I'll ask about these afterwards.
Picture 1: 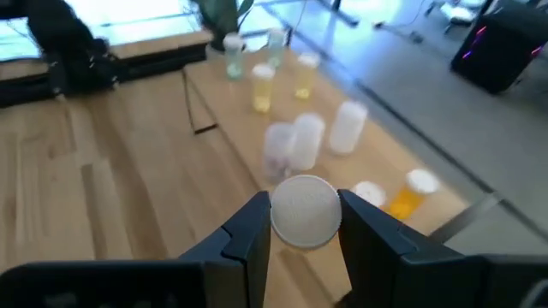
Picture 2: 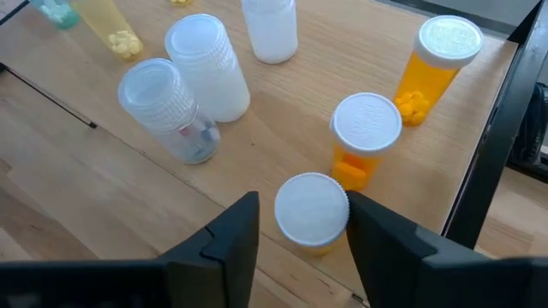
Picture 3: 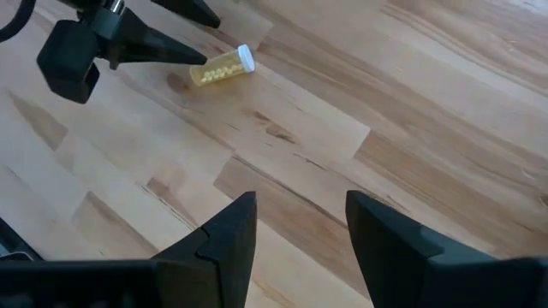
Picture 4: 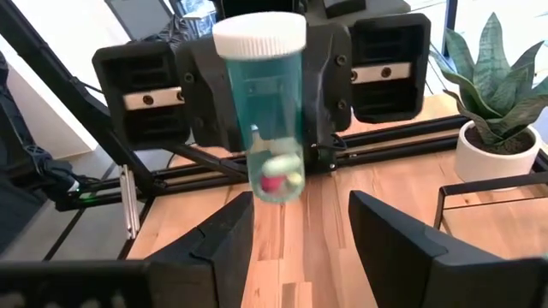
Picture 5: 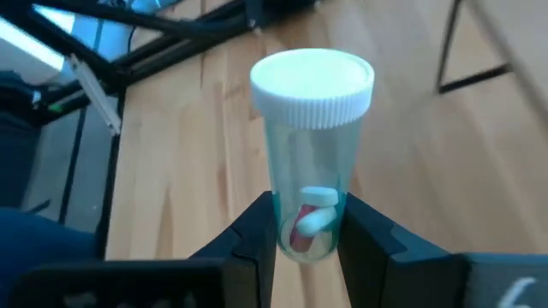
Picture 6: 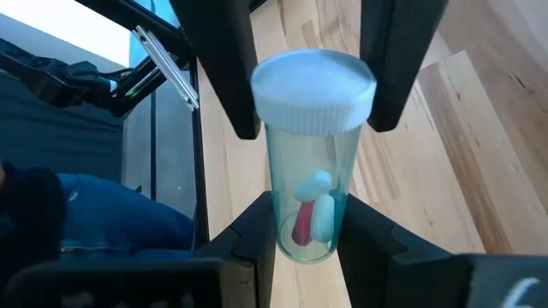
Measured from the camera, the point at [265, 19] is 16.4 in away.
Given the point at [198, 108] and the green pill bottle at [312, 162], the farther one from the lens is the point at [198, 108].
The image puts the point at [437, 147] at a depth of 9.7 in.
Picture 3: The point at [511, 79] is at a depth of 9.6 in.
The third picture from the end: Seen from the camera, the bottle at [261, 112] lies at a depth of 3.8 in.
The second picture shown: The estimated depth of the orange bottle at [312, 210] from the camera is 3.7 in.
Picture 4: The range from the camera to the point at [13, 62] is 82.4 in.
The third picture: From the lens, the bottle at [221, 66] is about 11.6 in away.
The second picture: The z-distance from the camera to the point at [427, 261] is 2.2 in.
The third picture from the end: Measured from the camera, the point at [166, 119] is 6.5 in away.
